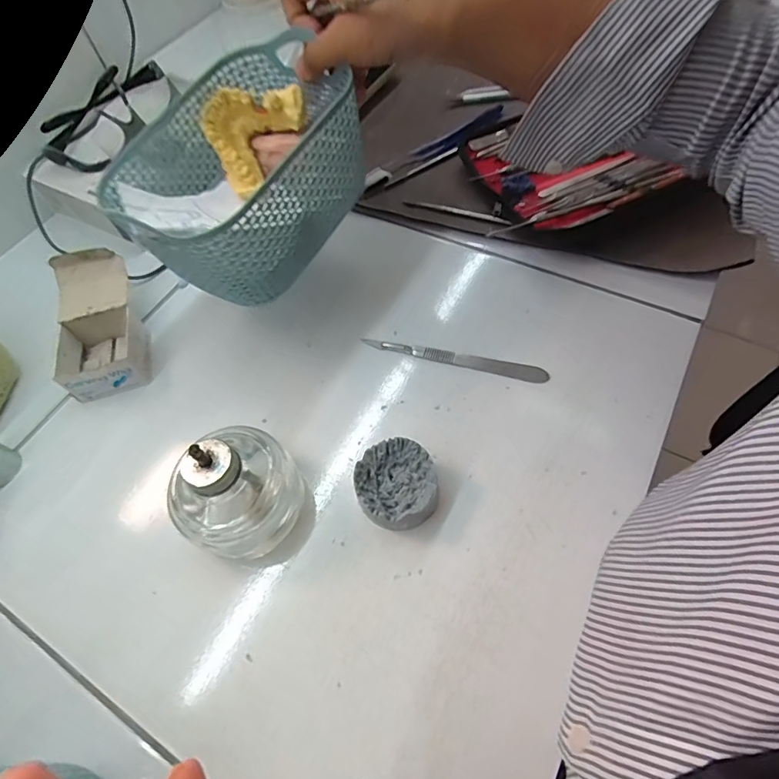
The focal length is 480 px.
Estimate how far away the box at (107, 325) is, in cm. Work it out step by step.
Endpoints: (95, 248), (104, 397)
True size ≈ 11.6 cm
Apparent size = √((104 − 95)² + (397 − 248)²) = 149 px
Distance = focal length × true size / apparent size = 480 × 11.6 / 149 = 37.4 cm
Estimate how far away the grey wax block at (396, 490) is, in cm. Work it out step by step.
Endpoints: (396, 437), (396, 531)
True size ≈ 5.9 cm
Apparent size = 531 − 437 = 94 px
Distance = focal length × true size / apparent size = 480 × 5.9 / 94 = 30.1 cm
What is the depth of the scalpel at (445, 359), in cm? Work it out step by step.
Endpoints: (362, 342), (550, 376)
True size ≈ 14.3 cm
Apparent size = √((550 − 362)² + (376 − 342)²) = 191 px
Distance = focal length × true size / apparent size = 480 × 14.3 / 191 = 35.9 cm
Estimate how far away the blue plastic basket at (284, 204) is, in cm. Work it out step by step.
Endpoints: (350, 69), (163, 264)
True size ≈ 18.7 cm
Apparent size = √((350 − 163)² + (264 − 69)²) = 270 px
Distance = focal length × true size / apparent size = 480 × 18.7 / 270 = 33.2 cm
